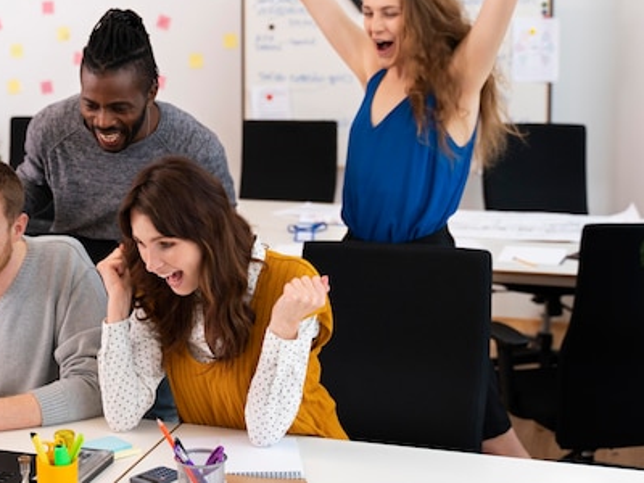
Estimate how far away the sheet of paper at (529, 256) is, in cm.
350.6
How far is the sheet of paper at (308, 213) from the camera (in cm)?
429.5
